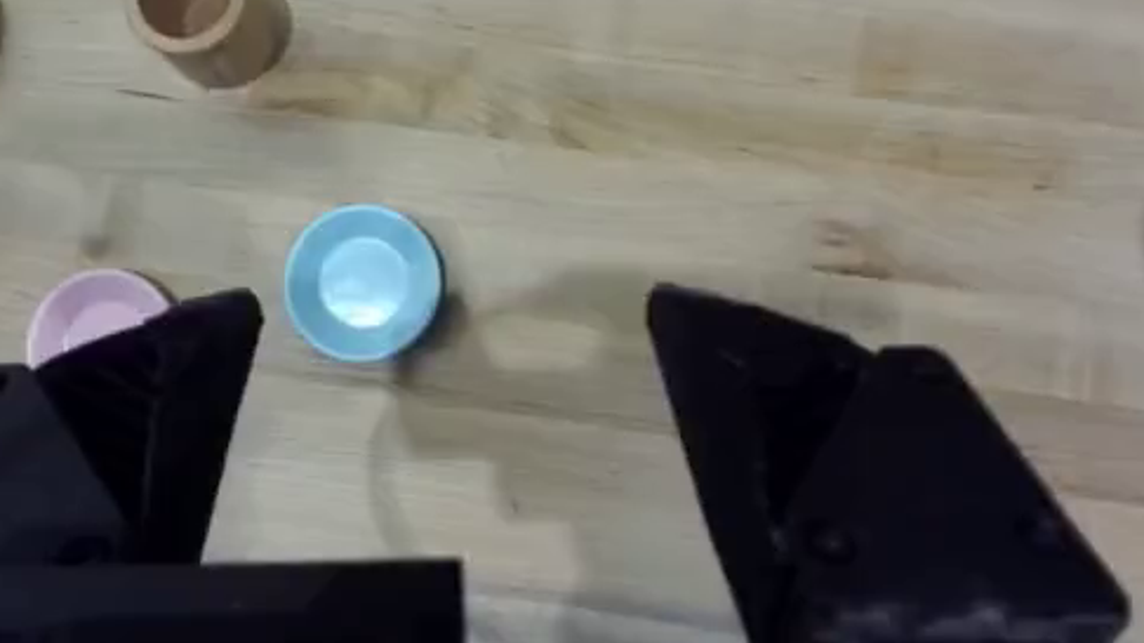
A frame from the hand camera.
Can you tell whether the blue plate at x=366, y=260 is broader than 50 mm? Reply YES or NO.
YES.

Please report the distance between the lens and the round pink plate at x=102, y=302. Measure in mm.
438

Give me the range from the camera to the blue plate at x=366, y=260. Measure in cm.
43.3

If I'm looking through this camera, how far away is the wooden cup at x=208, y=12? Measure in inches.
17.0

